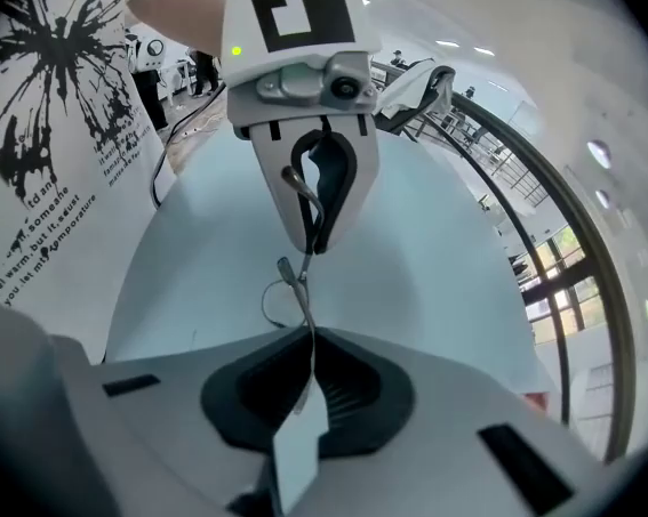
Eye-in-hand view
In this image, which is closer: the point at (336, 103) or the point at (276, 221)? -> point at (336, 103)
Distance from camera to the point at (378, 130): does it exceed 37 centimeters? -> yes
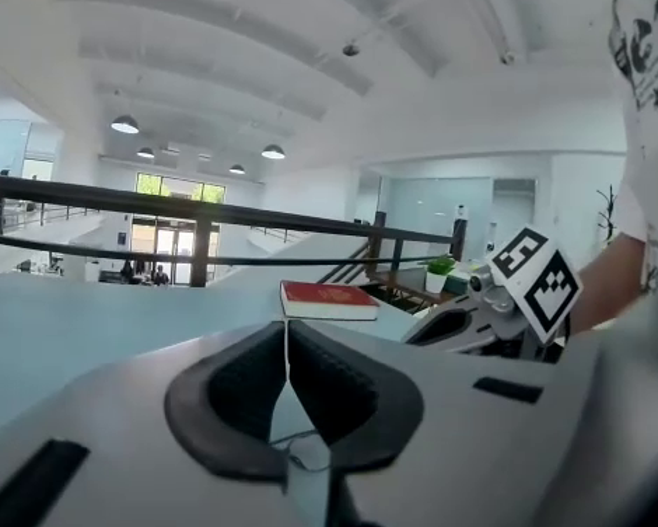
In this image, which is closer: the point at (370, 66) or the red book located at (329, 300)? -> red book located at (329, 300)
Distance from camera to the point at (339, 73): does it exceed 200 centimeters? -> yes
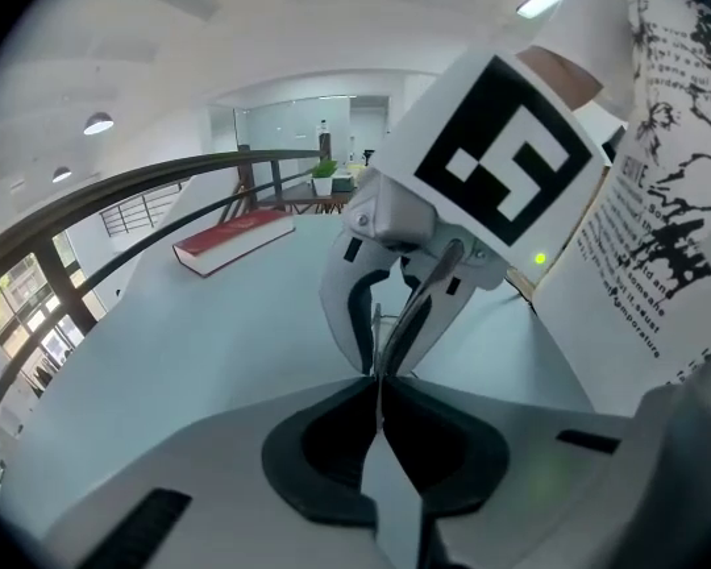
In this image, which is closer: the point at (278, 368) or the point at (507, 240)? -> point at (507, 240)
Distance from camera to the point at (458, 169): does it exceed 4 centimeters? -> yes
